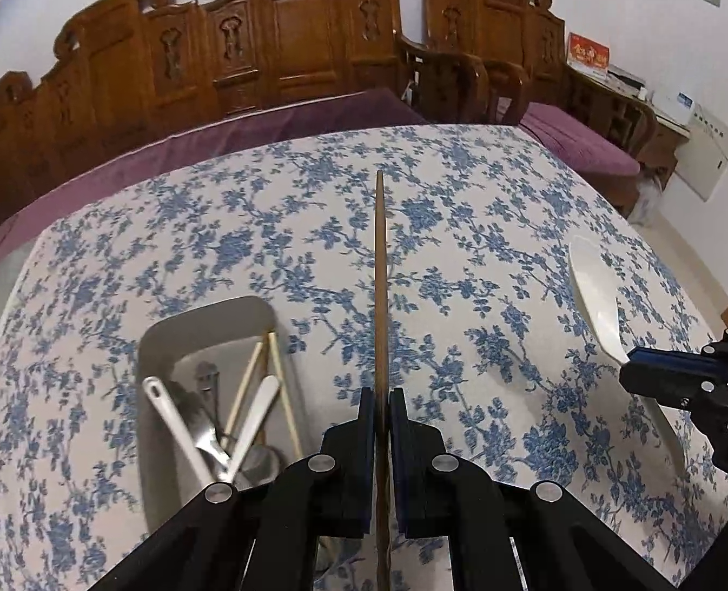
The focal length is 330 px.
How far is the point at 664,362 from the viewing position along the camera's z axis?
0.354ft

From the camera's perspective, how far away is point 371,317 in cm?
30.4

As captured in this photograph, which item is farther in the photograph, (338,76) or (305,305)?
(338,76)

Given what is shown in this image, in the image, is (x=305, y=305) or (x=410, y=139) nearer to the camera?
(x=305, y=305)

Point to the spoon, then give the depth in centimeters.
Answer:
(594,300), 12.9 centimeters

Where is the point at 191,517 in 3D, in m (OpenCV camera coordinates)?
(-0.040, 0.049, 0.055)

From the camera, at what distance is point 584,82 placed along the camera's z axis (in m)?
0.99

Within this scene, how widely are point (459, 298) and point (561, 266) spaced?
0.15m

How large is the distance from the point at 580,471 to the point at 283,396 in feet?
0.83

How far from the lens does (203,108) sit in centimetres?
93.7

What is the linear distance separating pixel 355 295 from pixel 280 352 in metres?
0.09

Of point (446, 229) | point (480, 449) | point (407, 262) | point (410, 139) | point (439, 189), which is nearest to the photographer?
point (480, 449)

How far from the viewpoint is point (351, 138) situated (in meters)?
0.55

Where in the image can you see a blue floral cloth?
(491, 251)

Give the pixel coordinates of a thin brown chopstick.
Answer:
[381, 283]

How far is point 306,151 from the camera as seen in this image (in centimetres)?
51.7

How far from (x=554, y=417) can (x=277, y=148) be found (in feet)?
1.84

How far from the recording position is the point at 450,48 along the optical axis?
1.01 meters

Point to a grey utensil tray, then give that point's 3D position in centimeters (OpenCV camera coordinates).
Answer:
(205,327), at (-13.6, 2.5, 26.1)

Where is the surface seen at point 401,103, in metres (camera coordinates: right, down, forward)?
(0.113, -0.628, 0.953)

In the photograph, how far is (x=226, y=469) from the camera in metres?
0.21
